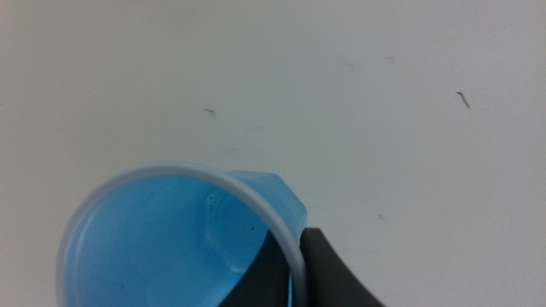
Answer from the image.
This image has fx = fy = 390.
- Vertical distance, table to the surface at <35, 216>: 2.6 centimetres
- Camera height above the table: 34.2 centimetres
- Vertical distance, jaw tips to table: 22.2 centimetres
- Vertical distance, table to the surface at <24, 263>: 2.4 centimetres
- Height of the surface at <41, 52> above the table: 3.4 centimetres
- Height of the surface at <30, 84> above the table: 3.2 centimetres
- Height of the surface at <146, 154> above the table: 3.0 centimetres
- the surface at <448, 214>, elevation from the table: 0.0 centimetres
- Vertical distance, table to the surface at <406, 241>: 0.0 centimetres
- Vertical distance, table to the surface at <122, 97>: 3.3 centimetres
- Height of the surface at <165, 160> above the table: 3.0 centimetres
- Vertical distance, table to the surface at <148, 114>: 3.2 centimetres
